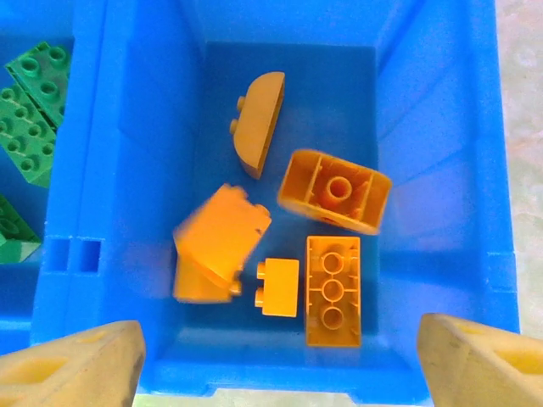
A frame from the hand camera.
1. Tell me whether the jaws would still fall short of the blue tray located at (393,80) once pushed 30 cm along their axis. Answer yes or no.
no
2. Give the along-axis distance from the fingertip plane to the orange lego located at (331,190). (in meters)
0.110 m more.
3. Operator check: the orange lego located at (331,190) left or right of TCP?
That's right.
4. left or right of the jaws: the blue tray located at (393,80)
Easy: right.
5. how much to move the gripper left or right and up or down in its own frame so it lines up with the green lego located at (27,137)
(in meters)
Go 0.161 m left and 0.023 m up.
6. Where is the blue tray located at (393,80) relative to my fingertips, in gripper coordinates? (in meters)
You'd move 0.073 m right, 0.056 m up and 0.149 m forward.
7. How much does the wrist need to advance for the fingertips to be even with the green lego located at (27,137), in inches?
Approximately 5.5 in.
